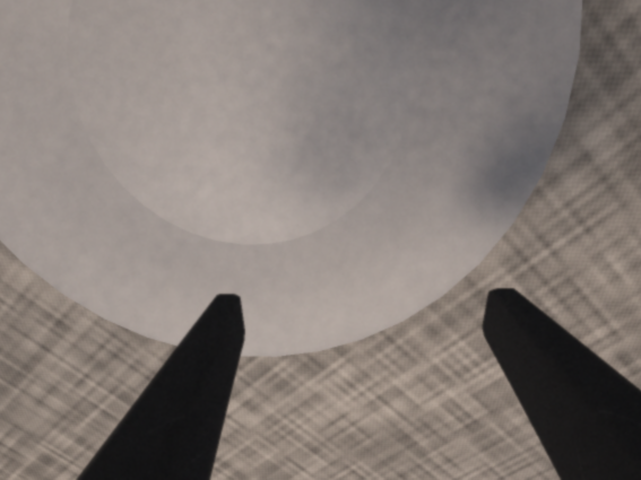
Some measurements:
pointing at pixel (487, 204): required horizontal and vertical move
right: 5.4 centimeters and up: 1.3 centimeters
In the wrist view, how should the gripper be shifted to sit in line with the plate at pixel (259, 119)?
left: 3.8 centimeters and up: 4.4 centimeters
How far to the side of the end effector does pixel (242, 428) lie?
left: 6.0 centimeters
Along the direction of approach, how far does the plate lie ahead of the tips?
6.8 centimeters
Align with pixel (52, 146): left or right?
left
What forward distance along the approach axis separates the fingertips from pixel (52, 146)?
6.6 centimeters
